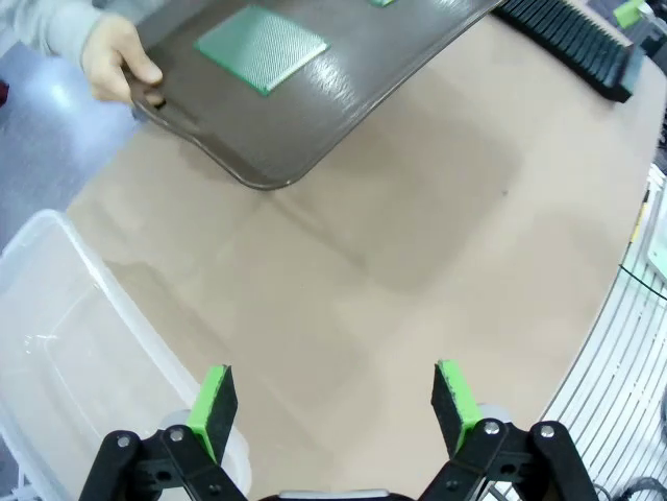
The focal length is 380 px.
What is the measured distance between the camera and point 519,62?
1.532 ft

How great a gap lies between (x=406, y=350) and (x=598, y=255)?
0.908 feet

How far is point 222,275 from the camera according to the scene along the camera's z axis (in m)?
0.38

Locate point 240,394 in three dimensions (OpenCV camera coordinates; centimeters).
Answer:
(-9.4, 13.9, 34.8)

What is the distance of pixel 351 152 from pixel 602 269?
13.54 inches

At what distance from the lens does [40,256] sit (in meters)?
0.32

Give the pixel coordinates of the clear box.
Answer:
[63,346]

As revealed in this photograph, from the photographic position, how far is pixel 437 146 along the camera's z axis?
421mm

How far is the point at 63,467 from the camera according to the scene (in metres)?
0.31

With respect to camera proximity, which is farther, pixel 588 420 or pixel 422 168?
pixel 588 420

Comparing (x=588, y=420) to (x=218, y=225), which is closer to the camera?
(x=218, y=225)

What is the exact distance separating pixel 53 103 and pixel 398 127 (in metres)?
2.03

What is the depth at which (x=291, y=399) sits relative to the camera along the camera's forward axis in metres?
0.35

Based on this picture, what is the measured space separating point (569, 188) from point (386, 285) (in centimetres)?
27.7

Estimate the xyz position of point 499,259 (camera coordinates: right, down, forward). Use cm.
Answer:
(18.2, 0.6, 38.7)

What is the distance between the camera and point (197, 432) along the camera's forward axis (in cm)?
9.8

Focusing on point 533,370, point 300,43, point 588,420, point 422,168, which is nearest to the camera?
point 300,43

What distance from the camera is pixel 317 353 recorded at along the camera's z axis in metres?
0.36
